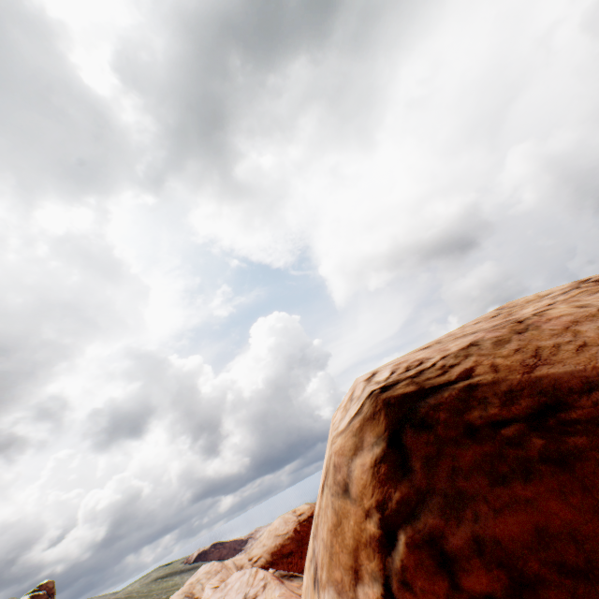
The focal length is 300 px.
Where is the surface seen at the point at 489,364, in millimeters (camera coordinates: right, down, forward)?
(2320, 792, 3648)

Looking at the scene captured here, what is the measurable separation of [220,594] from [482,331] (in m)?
20.0

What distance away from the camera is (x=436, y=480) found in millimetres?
2727

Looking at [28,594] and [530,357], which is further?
[28,594]

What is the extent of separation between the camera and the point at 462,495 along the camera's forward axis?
8.45 feet

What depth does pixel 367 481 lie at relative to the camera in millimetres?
3100

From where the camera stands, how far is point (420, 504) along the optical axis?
2676mm

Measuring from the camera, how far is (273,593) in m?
14.2

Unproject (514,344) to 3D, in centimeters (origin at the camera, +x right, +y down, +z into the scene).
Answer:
(294, 62, 410)

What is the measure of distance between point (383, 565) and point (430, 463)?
0.99 meters

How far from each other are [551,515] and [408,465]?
1.06 m

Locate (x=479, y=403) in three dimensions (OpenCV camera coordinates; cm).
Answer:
(182, 105, 303)

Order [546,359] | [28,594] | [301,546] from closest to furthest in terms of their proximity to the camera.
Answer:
[546,359] < [301,546] < [28,594]

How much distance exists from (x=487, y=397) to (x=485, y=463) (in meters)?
0.68

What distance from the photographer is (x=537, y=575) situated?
7.00 ft

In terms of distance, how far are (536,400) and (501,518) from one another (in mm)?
1147

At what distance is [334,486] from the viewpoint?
350cm

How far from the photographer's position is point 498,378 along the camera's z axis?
3.24 meters

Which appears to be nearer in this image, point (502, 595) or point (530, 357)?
point (502, 595)

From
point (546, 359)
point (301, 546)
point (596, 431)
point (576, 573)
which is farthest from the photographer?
point (301, 546)

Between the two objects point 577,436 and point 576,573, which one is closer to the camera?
point 576,573

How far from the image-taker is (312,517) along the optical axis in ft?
89.3

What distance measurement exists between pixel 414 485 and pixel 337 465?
995 millimetres
